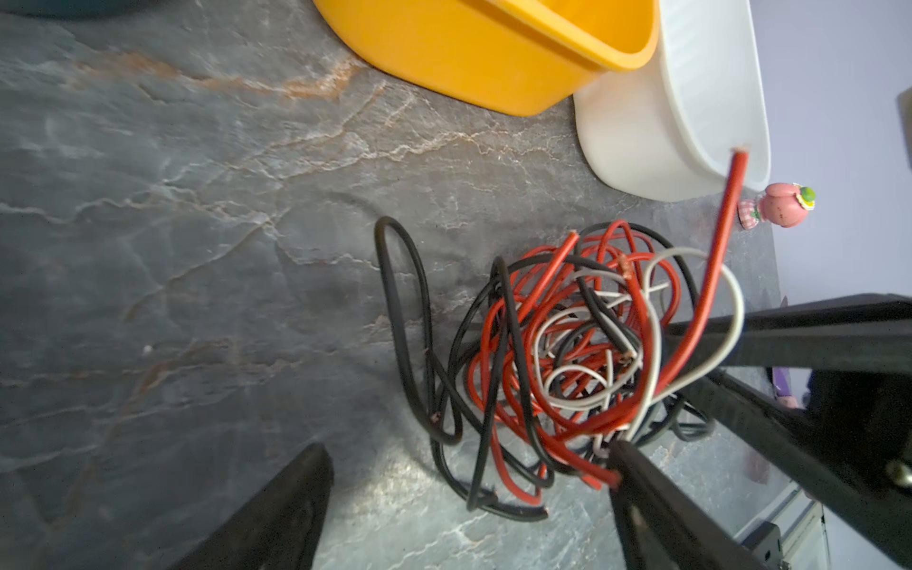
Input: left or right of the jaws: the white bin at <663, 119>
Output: right
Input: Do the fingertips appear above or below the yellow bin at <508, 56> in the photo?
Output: below
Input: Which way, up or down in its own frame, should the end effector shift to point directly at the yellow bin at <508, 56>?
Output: up
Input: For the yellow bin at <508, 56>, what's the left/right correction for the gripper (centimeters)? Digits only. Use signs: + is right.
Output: 2.0
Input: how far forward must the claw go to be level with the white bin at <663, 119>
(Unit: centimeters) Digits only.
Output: 12.0
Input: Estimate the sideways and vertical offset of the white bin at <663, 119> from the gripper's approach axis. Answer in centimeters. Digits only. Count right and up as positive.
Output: 10.6, 8.3
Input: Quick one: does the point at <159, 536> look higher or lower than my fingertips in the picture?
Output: lower
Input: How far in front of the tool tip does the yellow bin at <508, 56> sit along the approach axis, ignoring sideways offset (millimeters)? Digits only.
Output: 86
